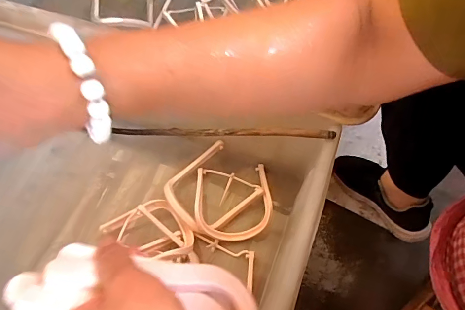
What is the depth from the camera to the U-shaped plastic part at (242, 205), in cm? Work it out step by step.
Edge pixels: (193, 203), (272, 203)
True size across the line of sight ≈ 17.6 cm
Size in the image = 272 - 193 = 79 px
Focal length ≈ 340 px
Depth = focal length × true size / size in the image = 340 × 17.6 / 79 = 75.7 cm
